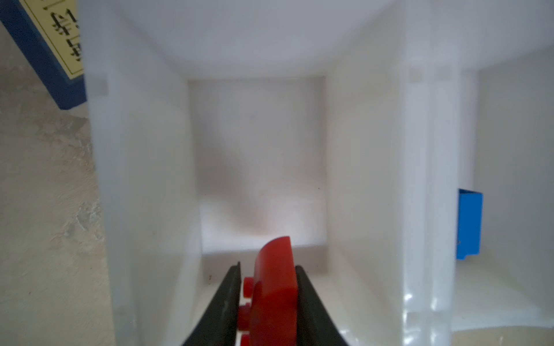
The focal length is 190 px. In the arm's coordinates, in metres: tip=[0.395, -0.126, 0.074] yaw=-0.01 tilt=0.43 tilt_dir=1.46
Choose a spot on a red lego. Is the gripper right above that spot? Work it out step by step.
Red lego: pixel (275, 288)
Where the gripper would land: (266, 280)
Offset right in the image ≈ 0.002 m
Offset up in the image ≈ 0.011 m (measured in the arm's xy plane; from this camera angle, the point appears below the landing spot)
Image right, in the arm's axes = (cos(yaw), sin(yaw)) = (cos(-0.01), sin(-0.01)) = (1.000, -0.010)
Image up, in the arm's axes = (-sin(yaw), cos(yaw)) = (0.010, 1.000)
Move = offset right * image right + offset up * image up = 0.002 * (1.000, -0.010) + 0.011 * (0.010, 1.000) = (0.002, 0.011) m
Goal = tip + move = (0.395, -0.126) + (0.002, 0.011) = (0.397, -0.115) m
Length of the move = sqrt(0.002^2 + 0.011^2) = 0.011 m
Lined up (within 0.02 m)? 0.011 < 0.02, so yes
